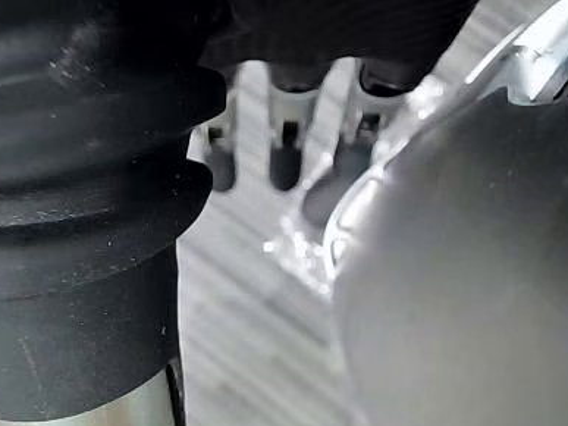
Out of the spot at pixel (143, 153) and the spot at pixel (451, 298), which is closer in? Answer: spot at pixel (143, 153)
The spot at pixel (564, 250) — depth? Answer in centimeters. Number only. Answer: 9.2
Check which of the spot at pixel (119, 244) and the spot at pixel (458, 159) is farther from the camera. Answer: spot at pixel (458, 159)
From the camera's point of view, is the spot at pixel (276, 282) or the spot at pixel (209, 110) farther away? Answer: spot at pixel (276, 282)
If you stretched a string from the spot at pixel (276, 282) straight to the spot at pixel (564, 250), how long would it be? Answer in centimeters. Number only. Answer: 52.4
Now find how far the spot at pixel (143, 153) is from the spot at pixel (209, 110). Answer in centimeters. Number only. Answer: 1.3
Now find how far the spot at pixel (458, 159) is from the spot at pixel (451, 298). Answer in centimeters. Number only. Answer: 4.0
